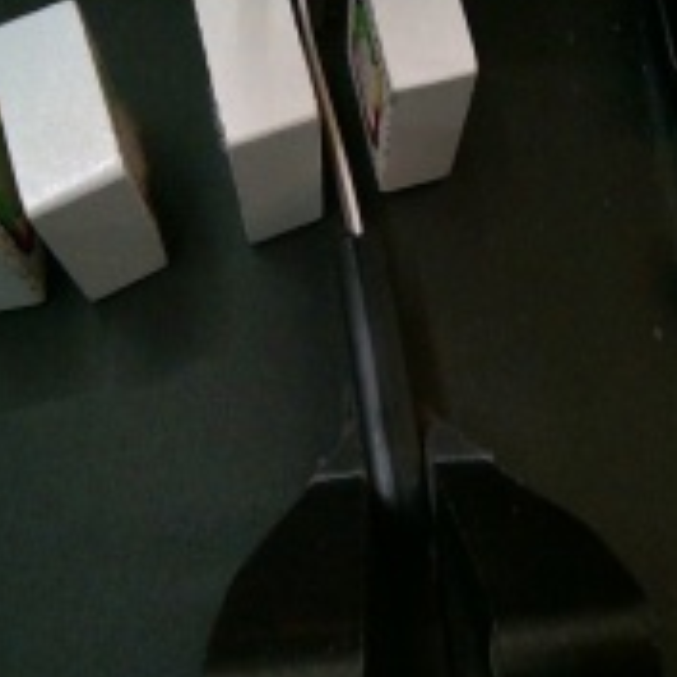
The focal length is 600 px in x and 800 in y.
What is the depth value of pixel x=613, y=24? Use mm. Tell me briefly. That's 198 mm.
Please compare pixel x=625, y=514 and pixel x=652, y=93 and say which is nearer to the camera. Tell me briefly. Pixel x=625, y=514, it seems.
Let me know the depth of pixel x=346, y=659. Use mm. Tell me briefly. Estimated at 70 mm.
From the camera's point of view, is pixel x=533, y=166 or pixel x=109, y=640 farther away? Tell me briefly. That's pixel x=533, y=166.
